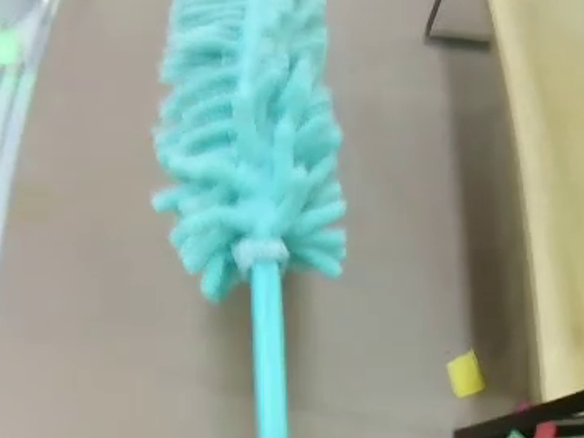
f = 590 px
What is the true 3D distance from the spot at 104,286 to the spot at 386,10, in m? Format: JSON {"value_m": 0.401}
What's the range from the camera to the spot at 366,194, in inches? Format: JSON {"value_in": 20.5}
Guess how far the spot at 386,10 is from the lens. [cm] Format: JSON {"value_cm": 60.7}
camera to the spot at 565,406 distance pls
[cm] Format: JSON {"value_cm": 26.3}
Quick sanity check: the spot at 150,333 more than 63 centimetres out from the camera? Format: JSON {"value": false}
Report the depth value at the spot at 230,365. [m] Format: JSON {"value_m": 0.459}
